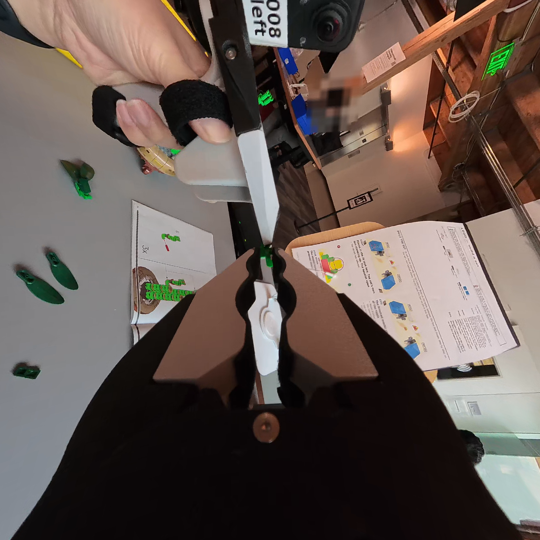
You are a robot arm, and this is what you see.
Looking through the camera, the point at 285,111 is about 215 cm away.
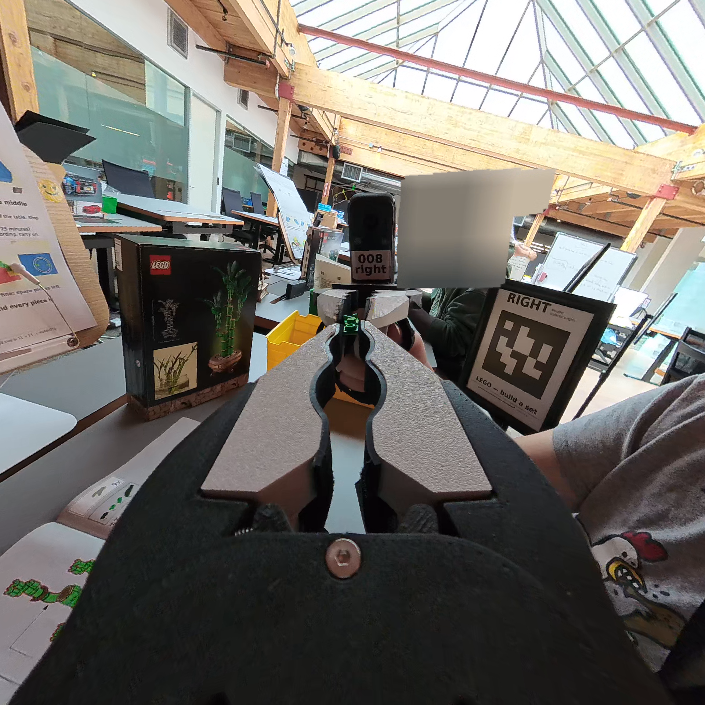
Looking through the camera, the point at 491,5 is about 484 cm away.
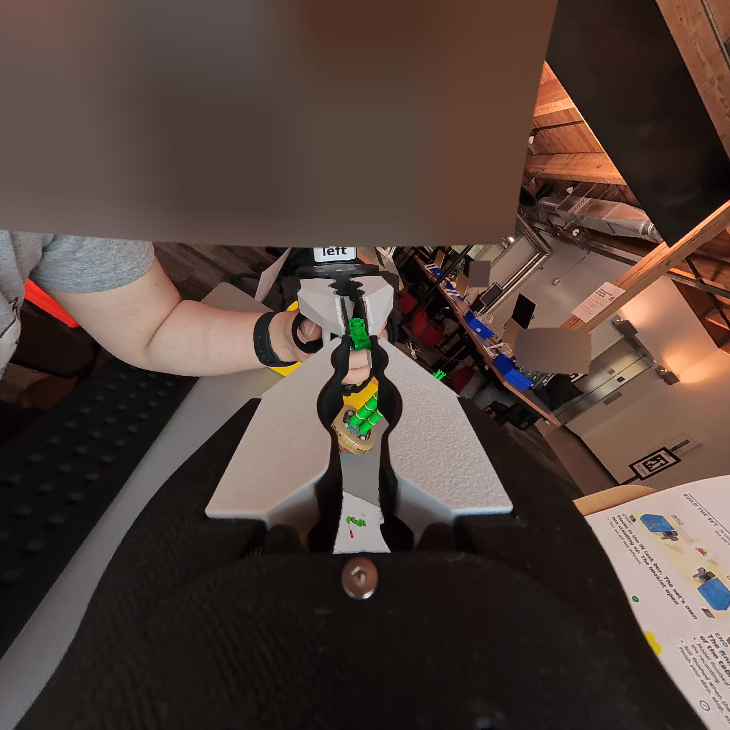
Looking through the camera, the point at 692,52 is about 211 cm away.
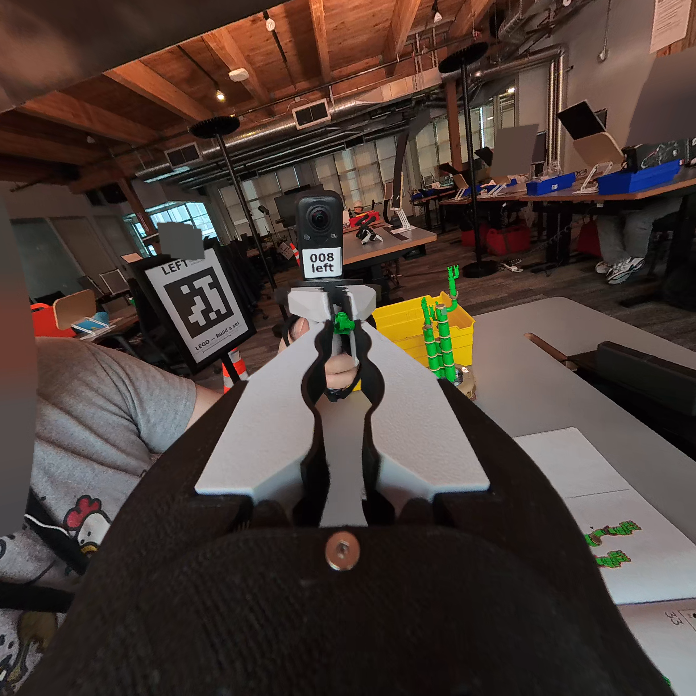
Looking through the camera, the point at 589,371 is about 50 cm away.
